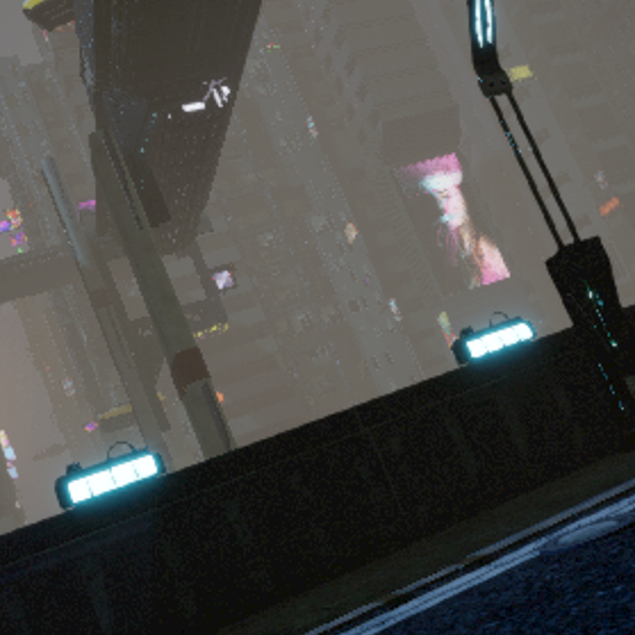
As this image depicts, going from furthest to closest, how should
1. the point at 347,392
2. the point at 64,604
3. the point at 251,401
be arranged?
the point at 347,392 > the point at 251,401 > the point at 64,604

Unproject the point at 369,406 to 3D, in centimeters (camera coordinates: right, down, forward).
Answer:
(70, 126, 990)

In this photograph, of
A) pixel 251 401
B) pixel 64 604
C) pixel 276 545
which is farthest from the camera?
pixel 251 401

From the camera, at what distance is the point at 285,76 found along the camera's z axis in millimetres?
79554

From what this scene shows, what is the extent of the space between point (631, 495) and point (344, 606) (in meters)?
2.76

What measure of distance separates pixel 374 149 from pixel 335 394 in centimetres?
2575

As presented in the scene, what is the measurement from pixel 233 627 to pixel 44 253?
53706mm

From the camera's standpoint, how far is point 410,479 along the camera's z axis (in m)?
9.52

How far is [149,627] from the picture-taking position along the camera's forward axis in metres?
7.94

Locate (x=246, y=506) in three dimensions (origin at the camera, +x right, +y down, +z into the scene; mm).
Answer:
(-887, 2373, 8778)

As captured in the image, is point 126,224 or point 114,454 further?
point 114,454

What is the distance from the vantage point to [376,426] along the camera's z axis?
380 inches

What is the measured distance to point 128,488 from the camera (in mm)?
8616

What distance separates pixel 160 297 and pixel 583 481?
17177mm

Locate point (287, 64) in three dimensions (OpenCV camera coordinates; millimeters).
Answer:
(-3340, -25931, 82080)

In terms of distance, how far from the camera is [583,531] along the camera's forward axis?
523 cm

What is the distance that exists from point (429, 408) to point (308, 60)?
7828cm

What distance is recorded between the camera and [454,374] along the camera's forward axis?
10449 mm

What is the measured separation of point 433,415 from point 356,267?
211ft

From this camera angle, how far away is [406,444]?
9.68 metres

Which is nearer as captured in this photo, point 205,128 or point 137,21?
point 137,21

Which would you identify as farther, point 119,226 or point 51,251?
point 51,251

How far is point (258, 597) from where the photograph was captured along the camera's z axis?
27.6ft
